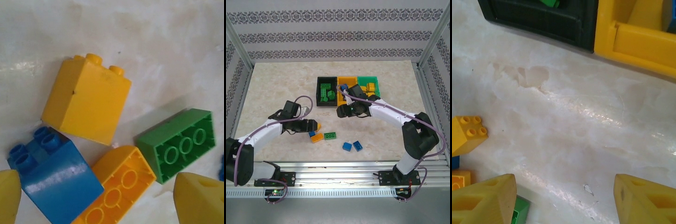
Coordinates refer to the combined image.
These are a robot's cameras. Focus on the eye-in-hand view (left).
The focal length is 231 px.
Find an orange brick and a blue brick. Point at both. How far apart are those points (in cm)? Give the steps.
Orange brick: pixel (117, 190), depth: about 14.6 cm
Blue brick: pixel (58, 182), depth: about 11.3 cm
Offset across the image: about 3.6 cm
Depth offset = 14.6 - 11.3 = 3.3 cm
Straight-line distance = sqrt(offset across the image^2 + depth offset^2) = sqrt(3.6^2 + 3.3^2) = 4.9 cm
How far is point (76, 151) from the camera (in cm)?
11.7
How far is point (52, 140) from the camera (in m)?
0.11
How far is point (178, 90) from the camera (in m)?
0.19
